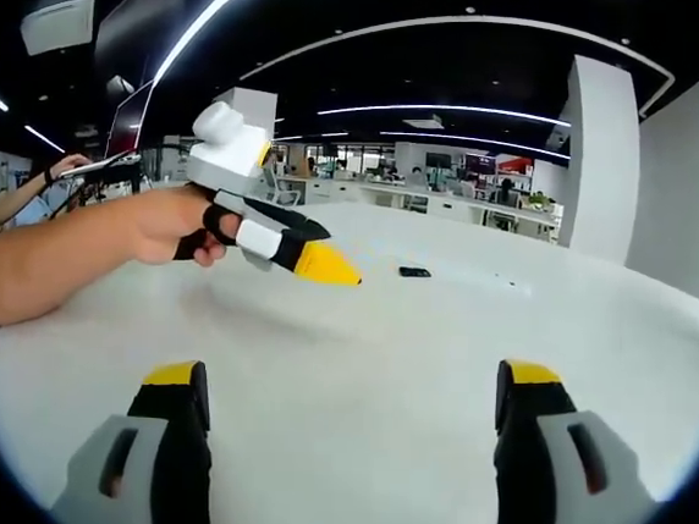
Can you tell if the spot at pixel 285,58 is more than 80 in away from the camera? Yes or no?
yes

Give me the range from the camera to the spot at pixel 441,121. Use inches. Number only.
177.0

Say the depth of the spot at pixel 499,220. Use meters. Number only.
3.818

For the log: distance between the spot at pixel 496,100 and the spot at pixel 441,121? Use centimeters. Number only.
151.2

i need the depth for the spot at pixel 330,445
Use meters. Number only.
0.108

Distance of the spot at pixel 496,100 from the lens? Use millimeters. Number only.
3099

